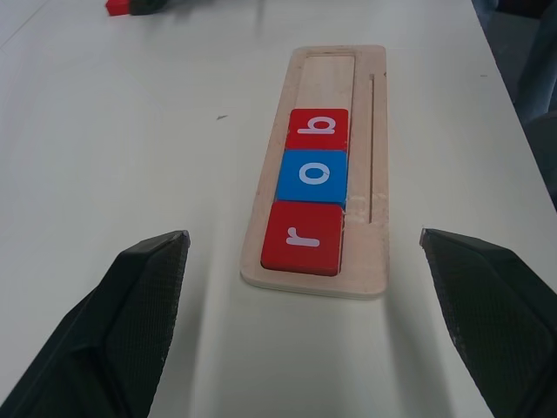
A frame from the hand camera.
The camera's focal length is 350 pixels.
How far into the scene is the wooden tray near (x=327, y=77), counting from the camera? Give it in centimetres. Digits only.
20.6
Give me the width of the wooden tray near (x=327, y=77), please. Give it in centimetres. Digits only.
5.9
